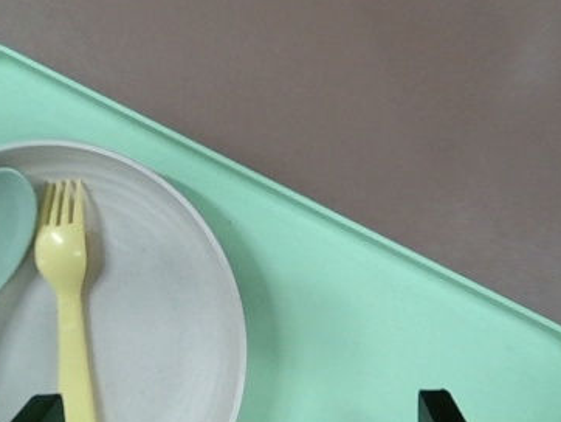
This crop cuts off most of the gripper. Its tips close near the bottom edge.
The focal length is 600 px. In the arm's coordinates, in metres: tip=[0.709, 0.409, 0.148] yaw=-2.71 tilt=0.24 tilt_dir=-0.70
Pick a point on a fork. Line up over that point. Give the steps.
Fork: pixel (59, 241)
Spot straight below the gripper: (287, 332)
Error right in the picture ≈ -0.107 m
Error up in the picture ≈ 0.046 m
Picture right, in the arm's axes = (cos(yaw), sin(yaw)) = (cos(-2.71), sin(-2.71)) = (-0.908, -0.418)
Picture up, in the arm's axes = (-sin(yaw), cos(yaw)) = (0.418, -0.908)
Move = error right × picture right + error up × picture up = -0.107 × (-0.908, -0.418) + 0.046 × (0.418, -0.908) = (0.116, 0.003) m
Goal = tip + move = (0.709, 0.409) + (0.116, 0.003) = (0.825, 0.412) m
Distance to move = √(0.116² + 0.003²) = 0.116 m
Lined up before the move (within 0.02 m)? 0.116 ≥ 0.02, so no
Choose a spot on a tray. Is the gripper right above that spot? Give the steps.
Tray: pixel (360, 323)
Spot straight below the gripper: (287, 332)
Error right in the picture ≈ 0.036 m
Error up in the picture ≈ 0.003 m
Picture right, in the arm's axes = (cos(yaw), sin(yaw)) = (cos(-2.71), sin(-2.71)) = (-0.908, -0.418)
Picture up, in the arm's axes = (-sin(yaw), cos(yaw)) = (0.418, -0.908)
Move = error right × picture right + error up × picture up = 0.036 × (-0.908, -0.418) + 0.003 × (0.418, -0.908) = (-0.031, -0.018) m
Goal = tip + move = (0.709, 0.409) + (-0.031, -0.018) = (0.678, 0.391) m
Distance to move = √((-0.031)² + (-0.018)²) = 0.036 m
Lined up (within 0.02 m)? 0.036 ≥ 0.02, so no
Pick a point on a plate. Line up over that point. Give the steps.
Plate: pixel (163, 303)
Spot straight below the gripper: (287, 332)
Error right in the picture ≈ -0.060 m
Error up in the picture ≈ 0.015 m
Picture right, in the arm's axes = (cos(yaw), sin(yaw)) = (cos(-2.71), sin(-2.71)) = (-0.908, -0.418)
Picture up, in the arm's axes = (-sin(yaw), cos(yaw)) = (0.418, -0.908)
Move = error right × picture right + error up × picture up = -0.060 × (-0.908, -0.418) + 0.015 × (0.418, -0.908) = (0.061, 0.011) m
Goal = tip + move = (0.709, 0.409) + (0.061, 0.011) = (0.770, 0.420) m
Distance to move = √(0.061² + 0.011²) = 0.062 m
Lined up before the move (within 0.02 m)? 0.062 ≥ 0.02, so no
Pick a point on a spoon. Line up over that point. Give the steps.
Spoon: pixel (5, 202)
Spot straight below the gripper: (287, 332)
Error right in the picture ≈ -0.134 m
Error up in the picture ≈ 0.065 m
Picture right, in the arm's axes = (cos(yaw), sin(yaw)) = (cos(-2.71), sin(-2.71)) = (-0.908, -0.418)
Picture up, in the arm's axes = (-sin(yaw), cos(yaw)) = (0.418, -0.908)
Move = error right × picture right + error up × picture up = -0.134 × (-0.908, -0.418) + 0.065 × (0.418, -0.908) = (0.149, -0.003) m
Goal = tip + move = (0.709, 0.409) + (0.149, -0.003) = (0.858, 0.406) m
Distance to move = √(0.149² + (-0.003)²) = 0.149 m
Lined up before the move (within 0.02 m)? 0.149 ≥ 0.02, so no
